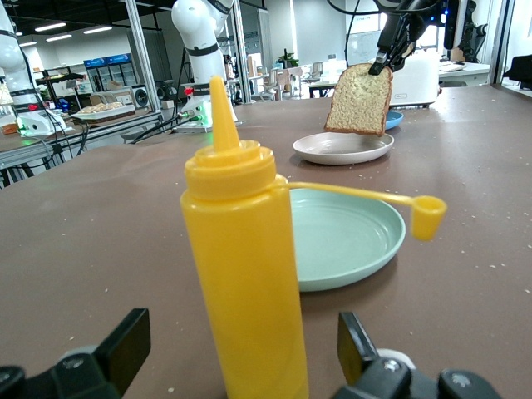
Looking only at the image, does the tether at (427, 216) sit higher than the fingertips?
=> Yes.
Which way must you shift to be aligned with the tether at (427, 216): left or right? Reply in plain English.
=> Horizontally, the tether at (427, 216) is offset from the gripper to the right.
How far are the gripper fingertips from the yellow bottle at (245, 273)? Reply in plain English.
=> The yellow bottle at (245, 273) is located 4 cm from the end effector's fingertips.
